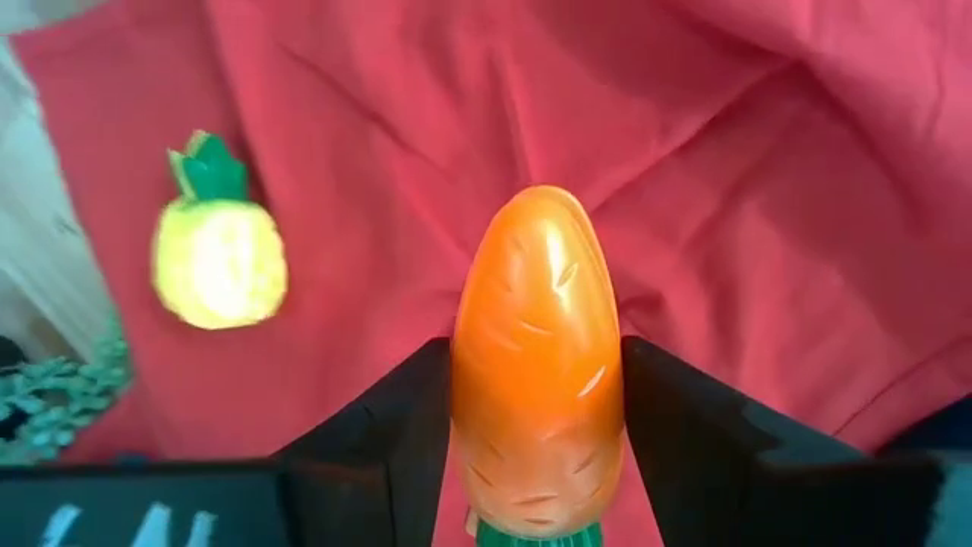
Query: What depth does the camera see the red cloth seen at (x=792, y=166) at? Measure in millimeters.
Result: About 167 millimeters from the camera.
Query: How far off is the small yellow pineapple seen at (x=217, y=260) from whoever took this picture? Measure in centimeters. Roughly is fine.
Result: 18 centimeters from the camera.
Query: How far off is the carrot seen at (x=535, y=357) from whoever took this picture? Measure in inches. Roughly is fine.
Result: Its depth is about 3 inches.
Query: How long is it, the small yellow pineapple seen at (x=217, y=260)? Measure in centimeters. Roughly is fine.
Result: Probably 8 centimeters.
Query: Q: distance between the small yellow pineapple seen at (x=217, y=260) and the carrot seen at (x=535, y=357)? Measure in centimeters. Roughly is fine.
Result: It comes to 15 centimeters.
